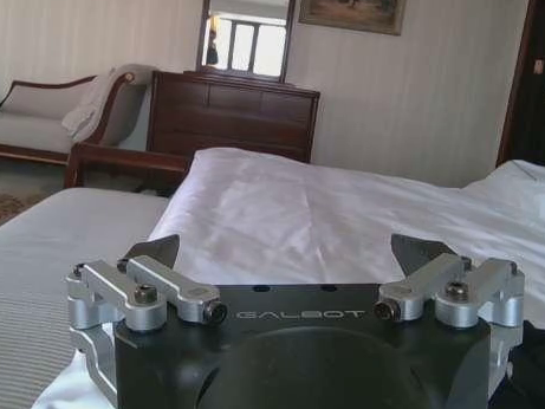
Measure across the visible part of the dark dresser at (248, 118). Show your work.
Physical span ≈ 112.4 cm
Opposite edges: (150, 110), (314, 124)
Span in the image = √((314 − 150)² + (124 − 110)²) = 165 px
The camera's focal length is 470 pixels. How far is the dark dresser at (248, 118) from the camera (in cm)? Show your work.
Depth = focal length × physical span ÷ span in the image = 470 × 112.4 ÷ 165 = 320.2 cm
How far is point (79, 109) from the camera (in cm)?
319.7
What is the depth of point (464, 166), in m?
3.720
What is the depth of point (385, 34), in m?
3.593
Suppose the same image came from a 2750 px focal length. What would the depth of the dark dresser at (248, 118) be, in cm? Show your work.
Depth = focal length × physical span ÷ span in the image = 2750 × 112.4 ÷ 165 = 1873.3 cm
